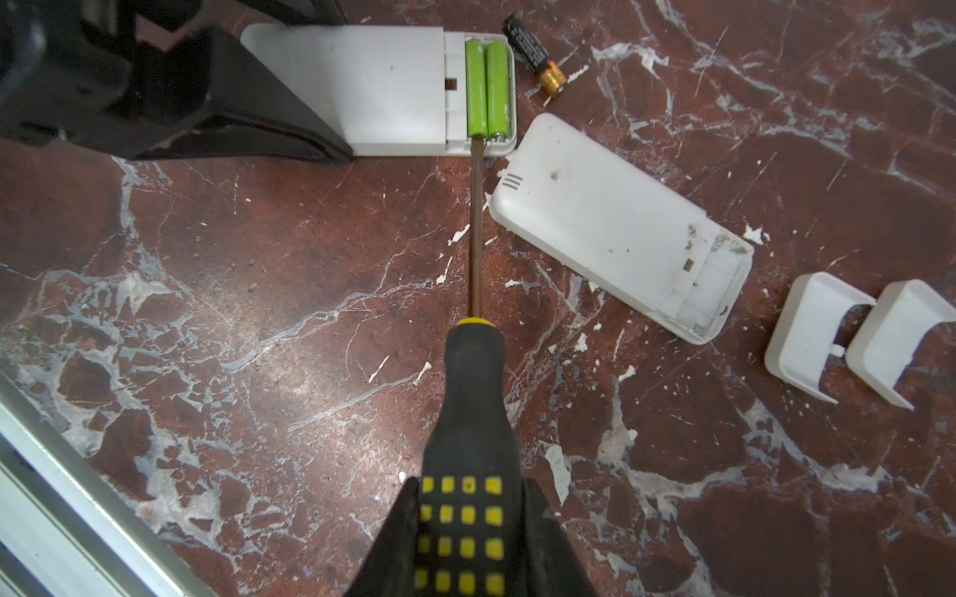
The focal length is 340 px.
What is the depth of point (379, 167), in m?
0.170
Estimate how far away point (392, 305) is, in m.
0.168
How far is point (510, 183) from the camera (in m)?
0.159
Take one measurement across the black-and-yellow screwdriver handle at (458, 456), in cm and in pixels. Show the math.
Actual size ≈ 2.0 cm
Opposite edges: (423, 456), (518, 456)
Size in the image = 518 − 423 = 95 px
